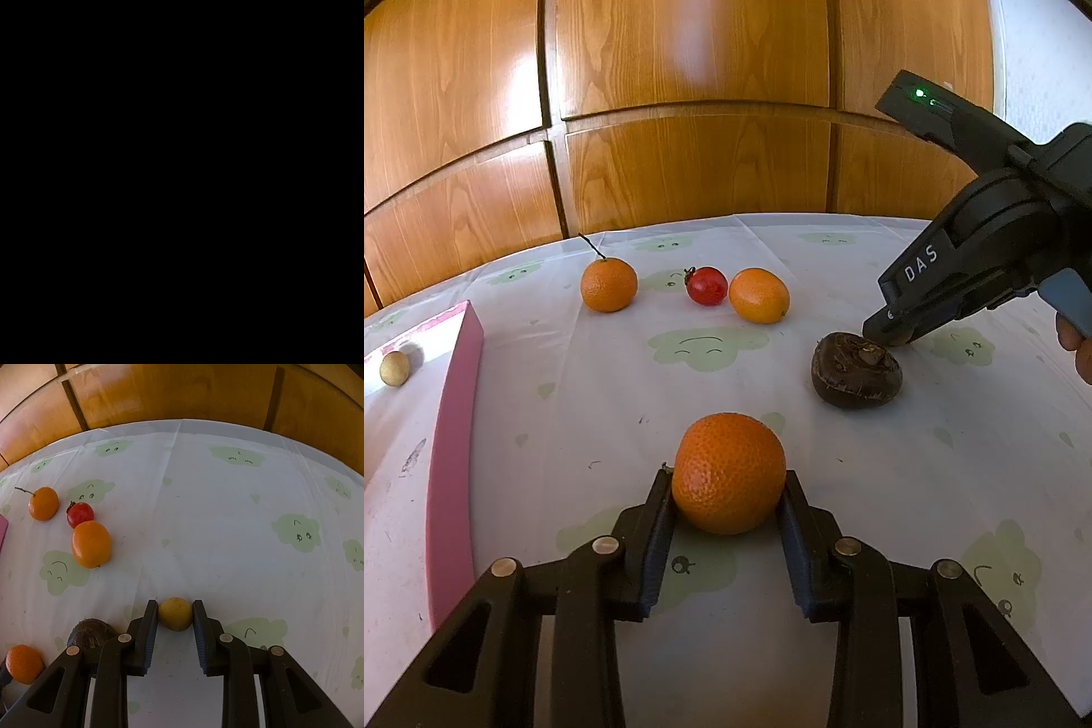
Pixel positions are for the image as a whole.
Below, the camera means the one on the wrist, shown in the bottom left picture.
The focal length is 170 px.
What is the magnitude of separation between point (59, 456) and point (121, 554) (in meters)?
0.26

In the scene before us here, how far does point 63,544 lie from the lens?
14.4 centimetres

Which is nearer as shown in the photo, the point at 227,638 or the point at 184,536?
the point at 227,638

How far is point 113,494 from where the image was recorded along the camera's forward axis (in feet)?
0.55

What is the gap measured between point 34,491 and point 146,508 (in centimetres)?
20.9

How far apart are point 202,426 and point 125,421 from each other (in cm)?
16.4

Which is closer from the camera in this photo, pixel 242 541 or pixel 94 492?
pixel 242 541

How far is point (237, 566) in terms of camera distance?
130 millimetres

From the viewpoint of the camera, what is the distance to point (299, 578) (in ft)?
0.41

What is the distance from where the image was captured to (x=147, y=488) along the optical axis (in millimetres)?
168

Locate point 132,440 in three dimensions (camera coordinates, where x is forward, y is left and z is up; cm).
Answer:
(21.6, 7.2, 16.1)

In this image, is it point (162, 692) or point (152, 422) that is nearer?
point (162, 692)

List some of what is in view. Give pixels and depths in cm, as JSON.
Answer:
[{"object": "small yellow-tan round fruit", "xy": [176, 614], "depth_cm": 10.2}, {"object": "cloud-print tablecloth", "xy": [234, 532], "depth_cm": 14.4}]

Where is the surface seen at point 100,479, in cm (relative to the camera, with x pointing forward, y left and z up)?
(18.1, 9.8, 8.4)

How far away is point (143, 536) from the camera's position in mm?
144

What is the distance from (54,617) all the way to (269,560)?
0.20 meters

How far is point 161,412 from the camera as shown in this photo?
25.2cm

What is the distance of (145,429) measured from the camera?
0.23 metres
